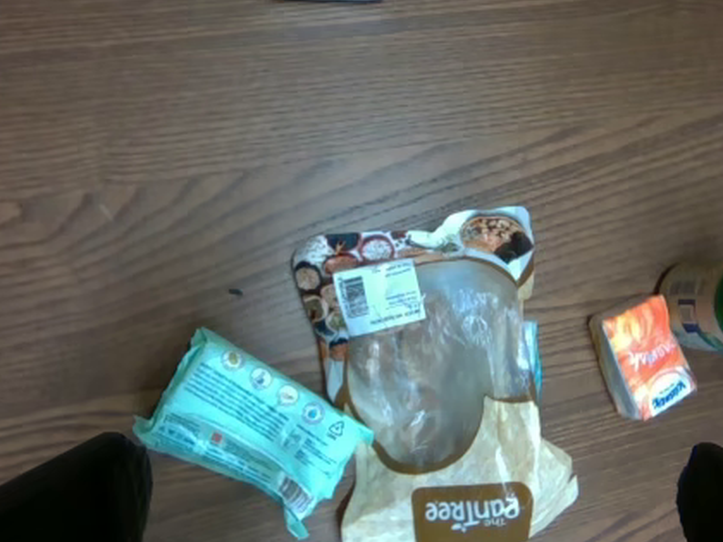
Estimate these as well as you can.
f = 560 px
<question>What depth does the camera see the point at (593, 363) at? Give it in cm. Roughly is fine.</question>
<answer>39</answer>
<question>Let me know the depth of the point at (116, 4). Give it in cm. Roughly is fine.</question>
<answer>36</answer>
<question>So how far away from us is the point at (169, 489) in this picture? Give it in cm. Roughly is fine.</question>
<answer>34</answer>
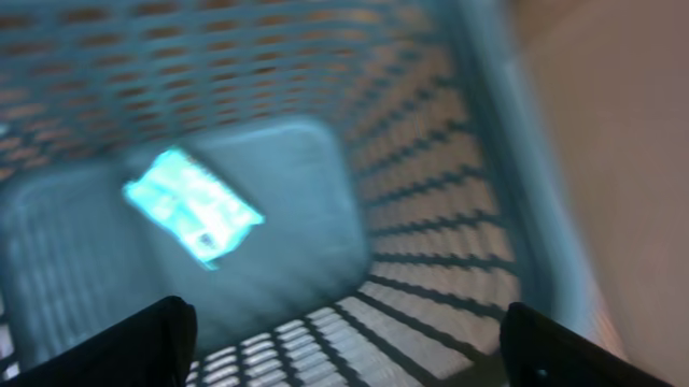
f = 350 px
<question>What depth does the camera see the point at (478, 298) at? Give it in cm. Roughly is fine.</question>
<answer>27</answer>
<question>Let me know the depth of the point at (630, 146). Give it in cm. Roughly is fine.</question>
<answer>49</answer>
<question>So how far away from us is the point at (634, 275) in this picture? Give it in cm. Roughly is fine.</question>
<answer>54</answer>
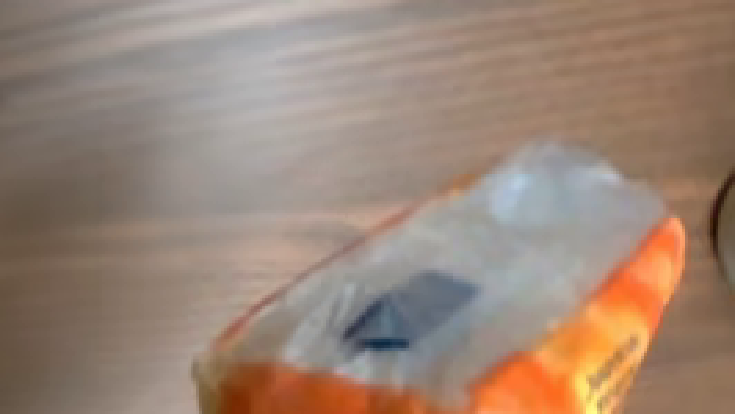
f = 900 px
<question>What depth does the camera see the point at (465, 404) at? Give it in cm. Roughly is fine.</question>
<answer>6</answer>
<question>Let me know the depth of the point at (302, 100). Give it in cm. Roughly is fine.</question>
<answer>34</answer>
<question>So how far away from us is the point at (89, 109) in this picture? Give it in cm. Roughly is fine.</question>
<answer>31</answer>
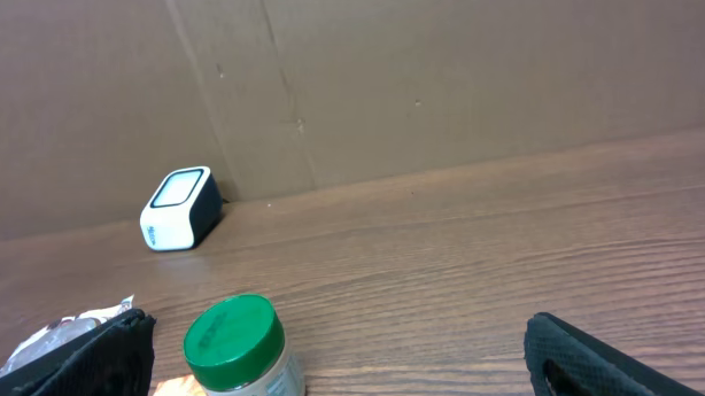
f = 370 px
<question>What depth does the camera see the point at (314, 82) at? Give it in cm. Roughly is fine.</question>
<answer>58</answer>
<question>Let me know the depth of the point at (200, 223). Give it in cm. Roughly is fine.</question>
<answer>57</answer>
<question>So how far away from us is the point at (144, 71) in this picture? Give it in cm. Roughly is fine.</question>
<answer>59</answer>
